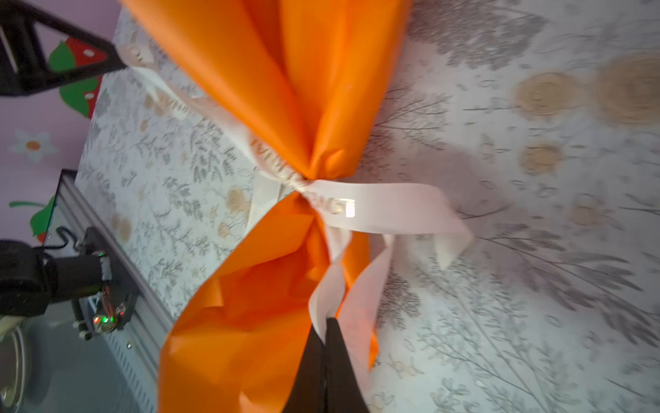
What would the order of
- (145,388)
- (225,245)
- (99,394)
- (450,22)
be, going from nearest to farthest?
(450,22) → (225,245) → (145,388) → (99,394)

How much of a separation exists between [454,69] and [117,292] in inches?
20.08

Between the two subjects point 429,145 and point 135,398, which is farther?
point 135,398

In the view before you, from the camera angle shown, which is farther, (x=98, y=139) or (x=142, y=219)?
(x=98, y=139)

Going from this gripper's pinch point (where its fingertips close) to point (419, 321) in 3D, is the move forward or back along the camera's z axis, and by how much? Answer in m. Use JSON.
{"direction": "forward", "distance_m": 0.079}

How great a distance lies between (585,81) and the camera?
0.462 feet

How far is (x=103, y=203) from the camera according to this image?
42.8 cm

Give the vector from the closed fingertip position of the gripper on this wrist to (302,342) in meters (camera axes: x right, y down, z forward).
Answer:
(-0.011, 0.020, 0.029)

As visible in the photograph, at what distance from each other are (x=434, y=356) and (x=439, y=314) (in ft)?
0.094

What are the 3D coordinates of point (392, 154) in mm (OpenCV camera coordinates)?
(54, -36, 191)

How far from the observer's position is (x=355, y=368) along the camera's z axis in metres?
0.109

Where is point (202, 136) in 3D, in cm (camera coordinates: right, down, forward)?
(-16.3, -8.0, 30.7)

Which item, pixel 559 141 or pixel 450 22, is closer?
pixel 559 141

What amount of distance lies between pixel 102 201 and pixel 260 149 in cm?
45.7

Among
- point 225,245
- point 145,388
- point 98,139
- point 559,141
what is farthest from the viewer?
point 98,139

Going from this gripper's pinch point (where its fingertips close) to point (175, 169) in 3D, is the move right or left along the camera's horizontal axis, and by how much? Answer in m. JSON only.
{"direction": "left", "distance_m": 0.214}

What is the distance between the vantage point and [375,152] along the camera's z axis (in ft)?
0.648

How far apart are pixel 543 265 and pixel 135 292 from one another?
47.7 cm

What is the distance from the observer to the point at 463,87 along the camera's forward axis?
17.1cm

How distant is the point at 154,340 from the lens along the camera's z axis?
323mm

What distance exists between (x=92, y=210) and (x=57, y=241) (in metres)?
0.137

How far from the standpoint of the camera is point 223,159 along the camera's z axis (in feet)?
0.935

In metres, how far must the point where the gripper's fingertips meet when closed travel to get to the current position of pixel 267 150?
0.113

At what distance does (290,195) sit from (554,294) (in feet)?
0.571

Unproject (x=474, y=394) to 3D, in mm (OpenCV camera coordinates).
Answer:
(99, 121, 154)

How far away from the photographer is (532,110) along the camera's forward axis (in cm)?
15.1

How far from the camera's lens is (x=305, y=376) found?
65 mm
